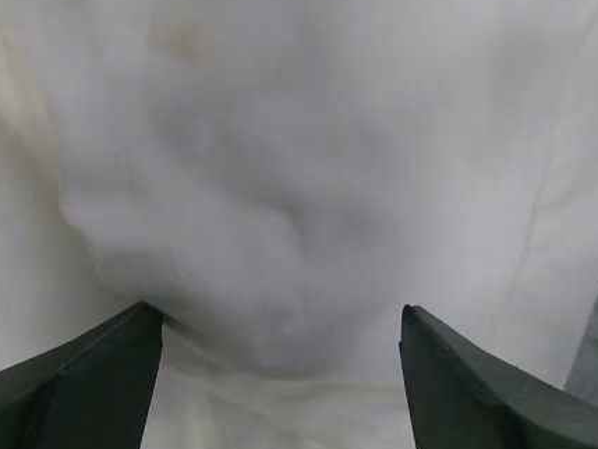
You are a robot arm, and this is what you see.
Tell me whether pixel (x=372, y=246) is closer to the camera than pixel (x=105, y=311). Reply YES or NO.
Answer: NO
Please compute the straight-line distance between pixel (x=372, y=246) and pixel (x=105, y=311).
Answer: 3.3in
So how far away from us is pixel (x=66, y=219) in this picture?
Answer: 5.7in
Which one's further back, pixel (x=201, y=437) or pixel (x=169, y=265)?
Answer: pixel (x=201, y=437)
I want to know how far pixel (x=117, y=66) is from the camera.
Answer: 5.5in
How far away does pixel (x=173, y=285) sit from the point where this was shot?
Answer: 5.9in
